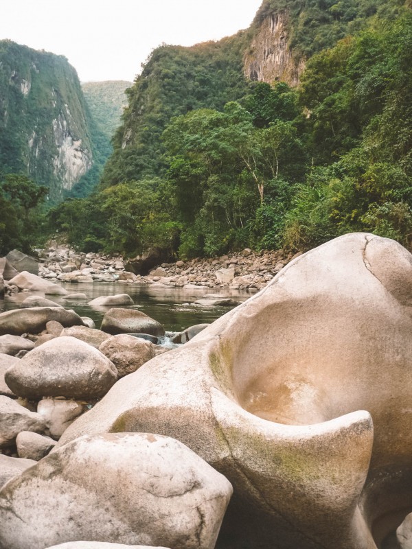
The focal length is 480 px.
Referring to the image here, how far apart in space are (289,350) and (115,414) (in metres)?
1.43

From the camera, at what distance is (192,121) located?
1379 inches

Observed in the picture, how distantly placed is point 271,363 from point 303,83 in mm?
32432

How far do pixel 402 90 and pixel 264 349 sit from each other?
17.2 m

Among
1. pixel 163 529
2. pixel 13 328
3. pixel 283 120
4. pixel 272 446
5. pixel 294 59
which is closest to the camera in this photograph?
pixel 163 529

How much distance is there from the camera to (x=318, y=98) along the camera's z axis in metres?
32.1

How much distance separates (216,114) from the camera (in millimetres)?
30672

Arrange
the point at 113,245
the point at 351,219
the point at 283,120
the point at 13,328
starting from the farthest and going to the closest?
1. the point at 113,245
2. the point at 283,120
3. the point at 351,219
4. the point at 13,328

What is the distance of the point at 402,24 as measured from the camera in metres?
22.4

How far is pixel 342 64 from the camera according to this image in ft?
107

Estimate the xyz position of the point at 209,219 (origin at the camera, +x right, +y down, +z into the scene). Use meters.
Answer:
(0.24, -3.58, 31.31)

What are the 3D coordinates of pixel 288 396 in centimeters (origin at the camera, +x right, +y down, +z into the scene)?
(60, 90, 356)

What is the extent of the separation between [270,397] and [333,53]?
34.5 meters

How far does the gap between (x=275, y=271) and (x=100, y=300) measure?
34.9 ft

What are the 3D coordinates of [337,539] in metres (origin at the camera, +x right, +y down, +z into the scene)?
(0.73, 1.47, 2.68)

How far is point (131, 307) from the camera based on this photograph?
48.6 ft

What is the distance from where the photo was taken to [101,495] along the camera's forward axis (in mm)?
2270

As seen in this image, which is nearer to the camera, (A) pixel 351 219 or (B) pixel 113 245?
(A) pixel 351 219

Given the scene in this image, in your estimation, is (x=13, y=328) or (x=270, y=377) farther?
(x=13, y=328)

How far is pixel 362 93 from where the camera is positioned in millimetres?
23359

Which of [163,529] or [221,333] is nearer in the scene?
[163,529]

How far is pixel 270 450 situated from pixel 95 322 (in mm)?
9719

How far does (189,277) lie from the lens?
27625mm
